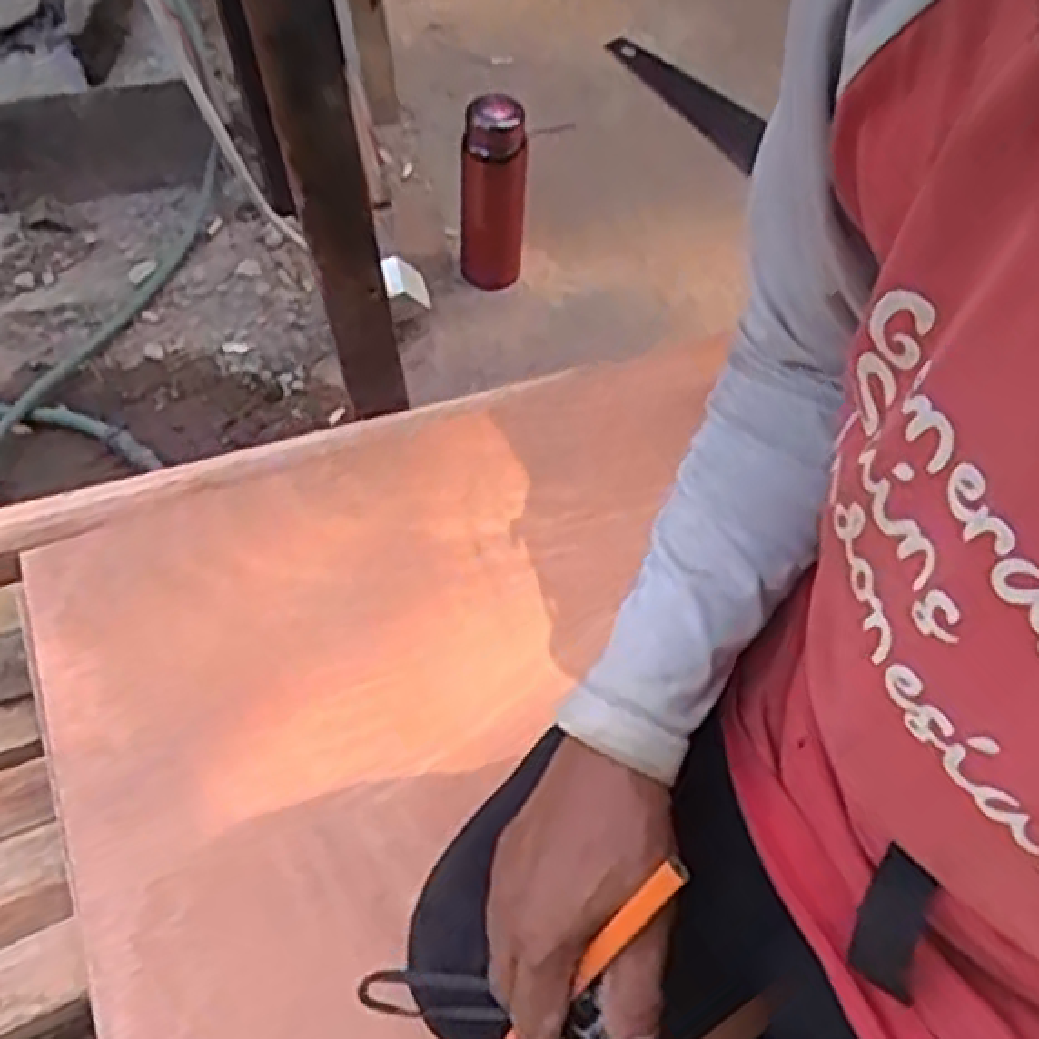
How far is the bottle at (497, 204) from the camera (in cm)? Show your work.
Edge pixels: (494, 93), (492, 290)
Actual span: about 24.1 cm
Span in pixels = sqrt((494 - 492)^2 + (290 - 93)^2) = 197 px
Focal length: about 1090 px
Depth = focal length * actual span / span in pixels = 1090 * 24.1 / 197 = 133.3 cm
